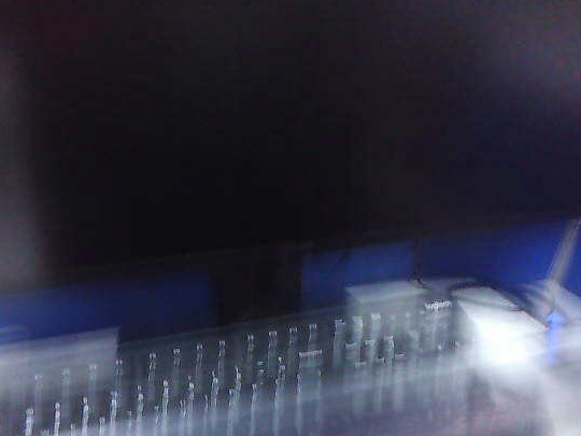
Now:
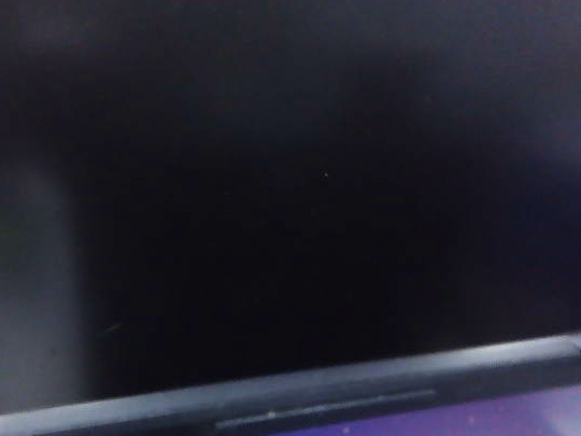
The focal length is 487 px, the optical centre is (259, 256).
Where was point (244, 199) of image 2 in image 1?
[165, 134]
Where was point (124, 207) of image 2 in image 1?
[60, 138]
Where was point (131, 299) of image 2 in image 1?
[72, 217]
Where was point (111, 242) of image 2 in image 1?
[51, 168]
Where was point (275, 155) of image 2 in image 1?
[191, 97]
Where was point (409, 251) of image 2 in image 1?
[313, 183]
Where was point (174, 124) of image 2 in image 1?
[100, 67]
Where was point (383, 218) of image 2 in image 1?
[289, 154]
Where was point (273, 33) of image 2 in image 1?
out of view
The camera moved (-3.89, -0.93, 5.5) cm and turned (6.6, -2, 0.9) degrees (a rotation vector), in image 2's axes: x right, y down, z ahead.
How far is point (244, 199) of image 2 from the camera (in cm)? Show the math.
In image 1: (165, 134)
Lens distortion: small
Corrected for the turn = (165, 134) rotated by (-6.6, 2, -0.9) degrees = (183, 194)
Shift in x = 183 − 244 = -61 px
Pixels from centre = 183 − 259 = -76 px
Depth = (focal length × move right − pixels from centre × move ahead) ÷ shift = (487 × (-3.89) − (-76) × 5.5) ÷ (-61) = (-1894.43 − (-418)) ÷ (-61) = -1476.43 ÷ (-61) = 24.2 cm
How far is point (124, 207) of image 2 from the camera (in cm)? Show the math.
In image 1: (60, 138)
Lens distortion: small
Corrected for the turn = (60, 138) rotated by (-6.6, 2, -0.9) degrees = (82, 200)
Shift in x = 82 − 124 = -42 px
Pixels from centre = 82 − 259 = -177 px
Depth = (focal length × move right − pixels from centre × move ahead) ÷ shift = (487 × (-3.89) − (-177) × 5.5) ÷ (-42) = (-1894.43 − (-973.5)) ÷ (-42) = -920.93 ÷ (-42) = 21.9 cm
